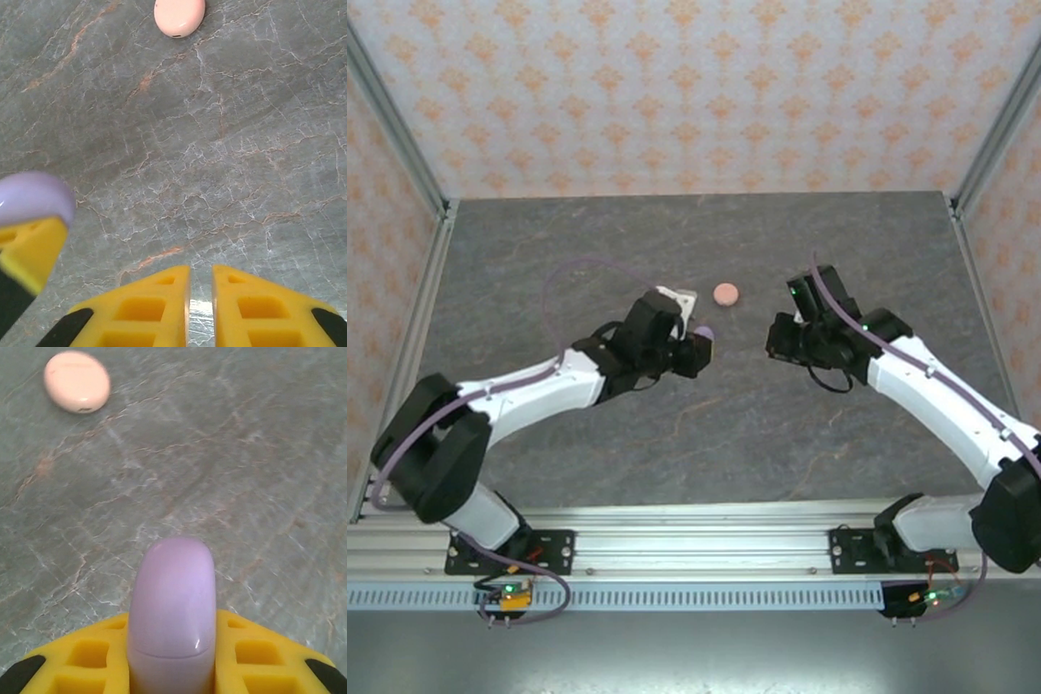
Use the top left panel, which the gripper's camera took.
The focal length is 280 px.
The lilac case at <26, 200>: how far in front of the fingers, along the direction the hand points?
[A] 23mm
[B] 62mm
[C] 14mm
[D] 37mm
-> B
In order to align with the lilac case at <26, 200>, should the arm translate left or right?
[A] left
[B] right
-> A
